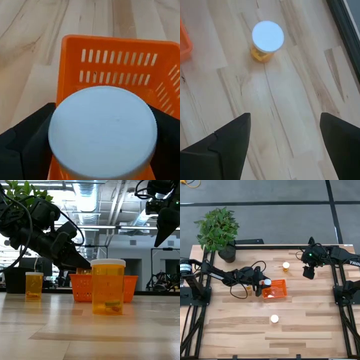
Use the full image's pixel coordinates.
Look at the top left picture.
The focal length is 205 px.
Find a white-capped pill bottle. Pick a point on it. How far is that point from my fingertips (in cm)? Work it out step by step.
Where the fingertips would meet: at (99, 113), depth: about 11.0 cm
White-capped pill bottle: at (102, 134), depth: about 8.0 cm
Ahead = object depth - fingertip depth = 8.0 - 11.0 = -3.0 cm
Right of the fingertips: about -0.1 cm
Down from the fingertips: about 0.4 cm
Straight-line distance = sqrt(ahead^2 + right^2 + down^2) = sqrt((-3.0)^2 + (-0.1)^2 + 0.4^2) = 3.0 cm
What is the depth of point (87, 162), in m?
0.074
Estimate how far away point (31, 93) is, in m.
0.210
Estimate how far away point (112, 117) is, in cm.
8.5
